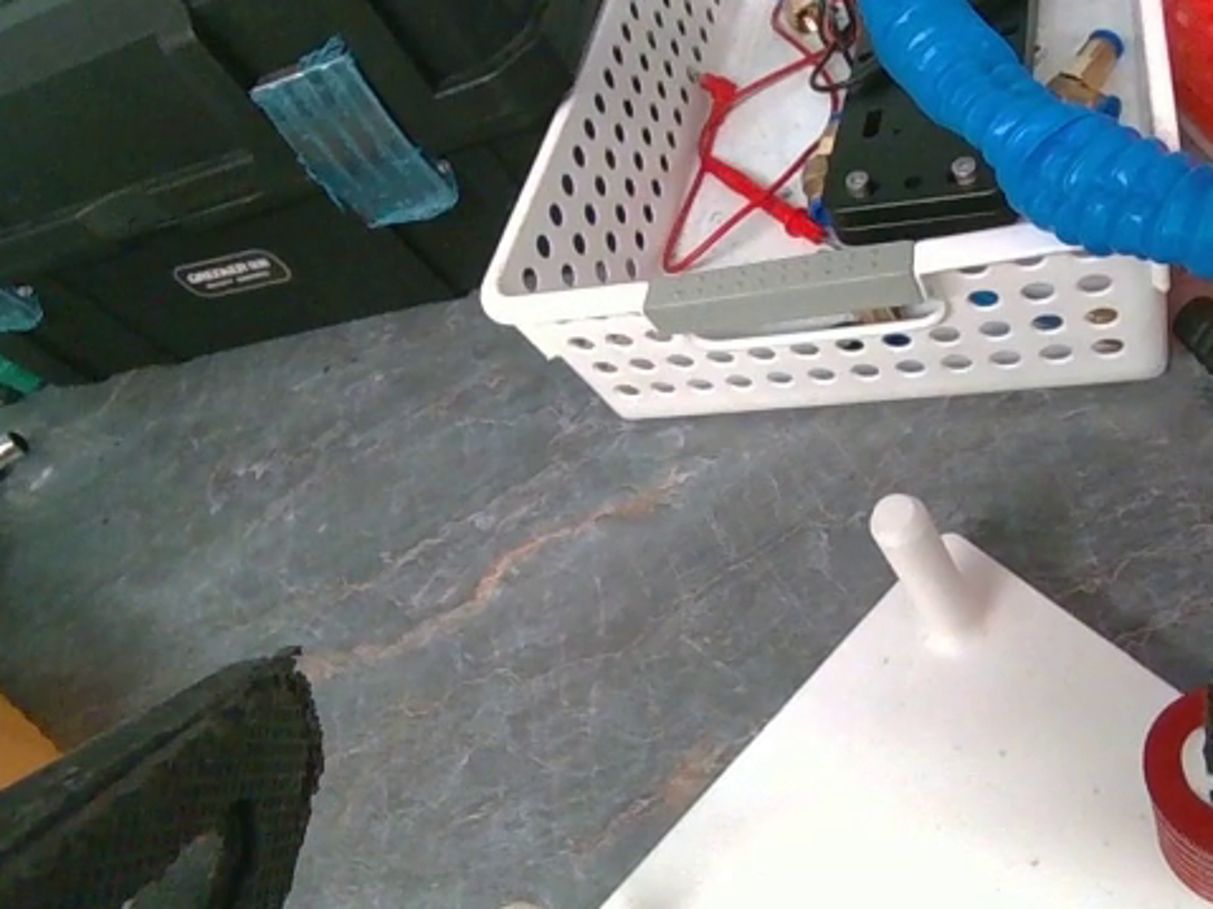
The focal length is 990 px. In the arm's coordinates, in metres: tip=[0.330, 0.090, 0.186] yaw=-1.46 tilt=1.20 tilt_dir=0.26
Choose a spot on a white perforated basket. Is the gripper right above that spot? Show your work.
White perforated basket: pixel (786, 302)
Going straight down, the gripper lands: below the image
Error right in the image ~ -0.025 m
Error up in the image ~ 0.146 m
Image right, in the arm's axes = (cos(yaw), sin(yaw)) = (cos(-1.46), sin(-1.46)) = (0.111, -0.994)
Image up, in the arm's axes = (-sin(yaw), cos(yaw)) = (0.994, 0.111)
Move = error right * image right + error up * image up = -0.025 * (0.111, -0.994) + 0.146 * (0.994, 0.111) = (0.142, 0.041) m
Goal = tip + move = (0.330, 0.090) + (0.142, 0.041) = (0.472, 0.131) m
Length of the move = sqrt(0.142**2 + 0.041**2) = 0.148 m
Lined up (within 0.02 m)? 0.148 >= 0.02, so no
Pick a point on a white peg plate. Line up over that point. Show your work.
White peg plate: pixel (983, 821)
Going straight down, the gripper lands: below the image
Error right in the image ~ -0.003 m
Error up in the image ~ 0.029 m
Image right, in the arm's axes = (cos(yaw), sin(yaw)) = (cos(-1.46), sin(-1.46)) = (0.111, -0.994)
Image up, in the arm's axes = (-sin(yaw), cos(yaw)) = (0.994, 0.111)
Move = error right * image right + error up * image up = -0.003 * (0.111, -0.994) + 0.029 * (0.994, 0.111) = (0.028, 0.006) m
Goal = tip + move = (0.330, 0.090) + (0.028, 0.006) = (0.358, 0.096) m
Length of the move = sqrt(0.028**2 + 0.006**2) = 0.029 m
Lined up before moving (within 0.02 m)? 0.029 >= 0.02, so no
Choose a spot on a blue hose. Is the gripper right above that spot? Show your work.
Blue hose: pixel (1039, 137)
Going straight down, the gripper lands: below the image
Error right in the image ~ 0.046 m
Error up in the image ~ 0.146 m
Image right, in the arm's axes = (cos(yaw), sin(yaw)) = (cos(-1.46), sin(-1.46)) = (0.111, -0.994)
Image up, in the arm's axes = (-sin(yaw), cos(yaw)) = (0.994, 0.111)
Move = error right * image right + error up * image up = 0.046 * (0.111, -0.994) + 0.146 * (0.994, 0.111) = (0.150, -0.030) m
Goal = tip + move = (0.330, 0.090) + (0.150, -0.030) = (0.480, 0.060) m
Length of the move = sqrt(0.150**2 + (-0.030)**2) = 0.153 m
Lined up (within 0.02 m)? 0.153 >= 0.02, so no
